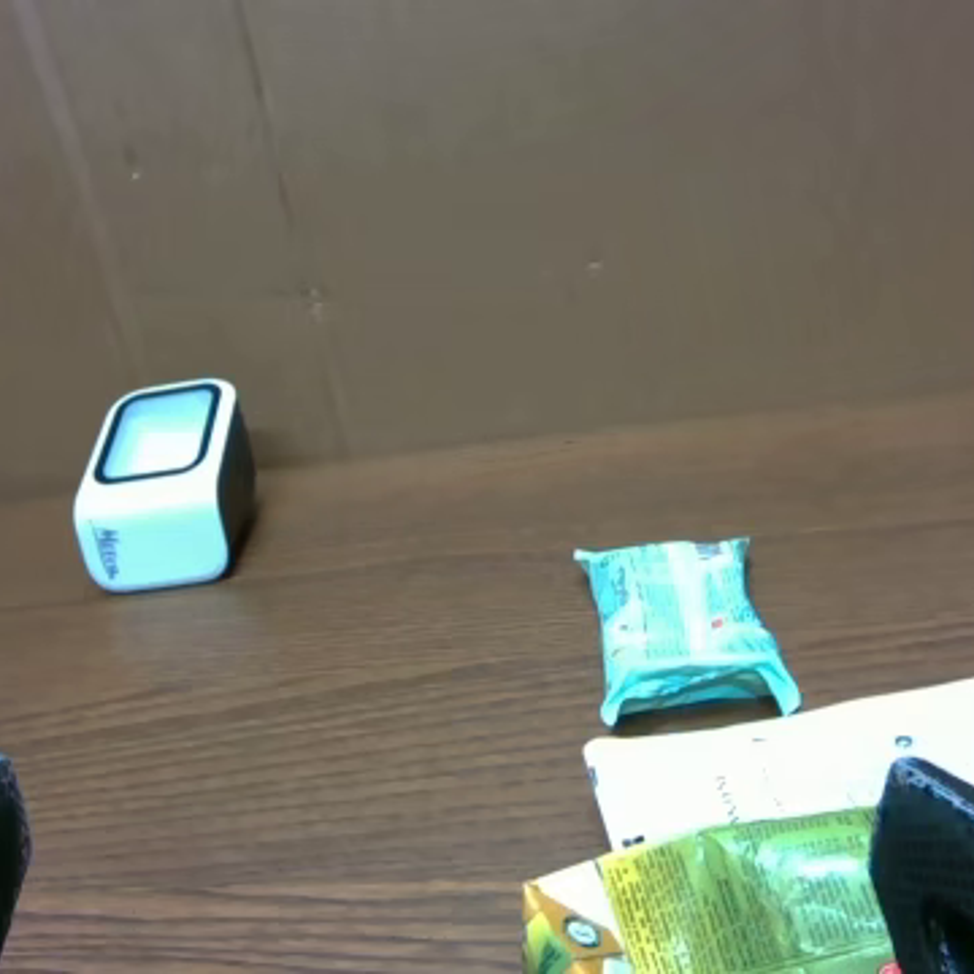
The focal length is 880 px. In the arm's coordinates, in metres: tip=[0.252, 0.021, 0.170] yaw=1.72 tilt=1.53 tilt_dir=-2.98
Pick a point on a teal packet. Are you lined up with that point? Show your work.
Teal packet: pixel (688, 645)
Going straight down, the gripper lands: below the image
Error right in the image ~ 0.072 m
Error up in the image ~ 0.222 m
Image right, in the arm's axes = (cos(yaw), sin(yaw)) = (cos(1.72), sin(1.72)) = (-0.149, 0.989)
Image up, in the arm's axes = (-sin(yaw), cos(yaw)) = (-0.989, -0.149)
Move = error right * image right + error up * image up = 0.072 * (-0.149, 0.989) + 0.222 * (-0.989, -0.149) = (-0.230, 0.038) m
Goal = tip + move = (0.252, 0.021) + (-0.230, 0.038) = (0.022, 0.059) m
Length of the move = sqrt((-0.230)**2 + 0.038**2) = 0.233 m
Lined up (within 0.02 m)? 0.233 >= 0.02, so no
